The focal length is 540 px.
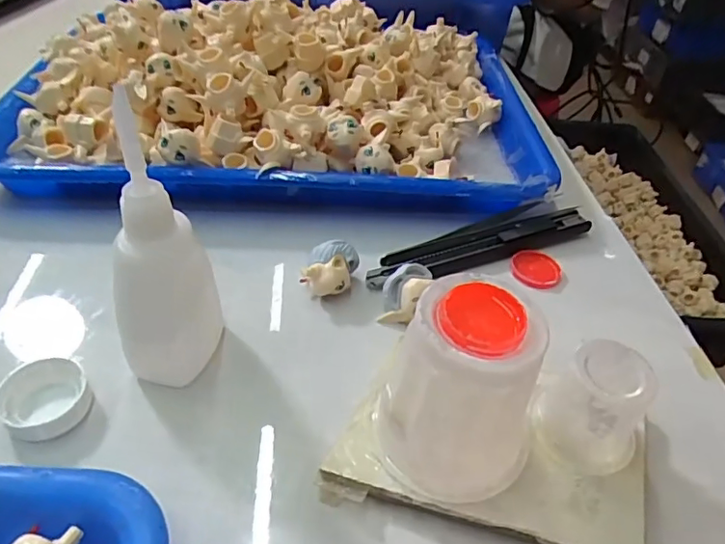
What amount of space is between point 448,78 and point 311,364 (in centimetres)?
26.1

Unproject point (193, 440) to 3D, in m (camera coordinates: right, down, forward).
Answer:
(-0.063, 0.063, 0.202)

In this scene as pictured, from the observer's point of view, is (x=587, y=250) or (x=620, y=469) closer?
(x=620, y=469)

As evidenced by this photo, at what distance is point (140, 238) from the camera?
179 mm

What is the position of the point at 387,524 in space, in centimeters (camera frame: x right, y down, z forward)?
(0.8, 8.6, 18.3)

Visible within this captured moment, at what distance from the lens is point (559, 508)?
18.2cm

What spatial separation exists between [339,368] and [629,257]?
182 mm

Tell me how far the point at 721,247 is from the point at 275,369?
68.6 centimetres

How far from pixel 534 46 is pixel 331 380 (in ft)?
3.21

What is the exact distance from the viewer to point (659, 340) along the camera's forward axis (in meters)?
0.25

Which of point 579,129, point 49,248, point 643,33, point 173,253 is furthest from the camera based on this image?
point 643,33

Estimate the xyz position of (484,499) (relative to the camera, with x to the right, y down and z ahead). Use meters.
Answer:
(0.041, 0.077, 0.182)

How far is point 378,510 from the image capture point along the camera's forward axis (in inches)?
7.30

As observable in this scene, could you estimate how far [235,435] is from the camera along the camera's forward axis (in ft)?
0.67

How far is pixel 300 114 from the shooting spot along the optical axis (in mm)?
293

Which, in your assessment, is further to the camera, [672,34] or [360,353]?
[672,34]

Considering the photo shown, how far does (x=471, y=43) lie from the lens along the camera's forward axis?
0.44m

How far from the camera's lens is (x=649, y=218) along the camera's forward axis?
75.6 centimetres

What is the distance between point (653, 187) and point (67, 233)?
78.4 centimetres

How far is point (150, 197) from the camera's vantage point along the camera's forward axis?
17.5 centimetres

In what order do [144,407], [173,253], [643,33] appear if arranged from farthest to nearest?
[643,33] → [144,407] → [173,253]

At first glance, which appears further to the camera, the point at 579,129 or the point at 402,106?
the point at 579,129

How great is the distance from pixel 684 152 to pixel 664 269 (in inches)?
56.84
